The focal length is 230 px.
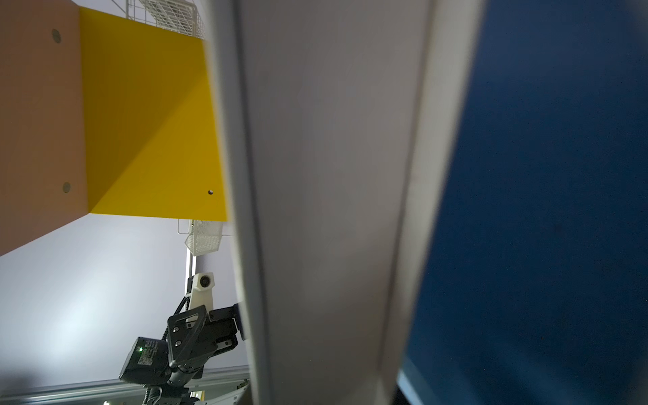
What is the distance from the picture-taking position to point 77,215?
24.4 centimetres

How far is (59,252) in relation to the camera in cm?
66.9

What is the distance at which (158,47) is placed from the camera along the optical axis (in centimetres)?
24.8

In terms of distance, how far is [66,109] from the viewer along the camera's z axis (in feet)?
0.717

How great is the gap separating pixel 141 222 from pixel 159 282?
0.651ft

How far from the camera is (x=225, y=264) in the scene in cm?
79.9

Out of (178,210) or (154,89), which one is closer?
(154,89)

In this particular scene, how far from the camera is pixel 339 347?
0.189 feet

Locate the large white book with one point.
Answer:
(332, 175)

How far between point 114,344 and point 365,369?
3.534 ft

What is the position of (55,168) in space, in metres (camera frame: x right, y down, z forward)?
(-0.248, -0.024, 0.213)

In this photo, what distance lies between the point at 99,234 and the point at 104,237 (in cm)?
1.5

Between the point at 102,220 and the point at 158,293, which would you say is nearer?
the point at 102,220

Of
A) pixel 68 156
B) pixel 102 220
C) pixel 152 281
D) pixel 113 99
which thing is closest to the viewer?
pixel 68 156

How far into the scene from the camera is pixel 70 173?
0.751 feet

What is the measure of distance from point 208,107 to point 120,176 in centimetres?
12.4

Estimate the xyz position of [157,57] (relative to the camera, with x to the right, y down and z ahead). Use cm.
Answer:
(-17.9, -14.3, 25.0)

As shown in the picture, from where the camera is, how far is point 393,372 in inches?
2.49
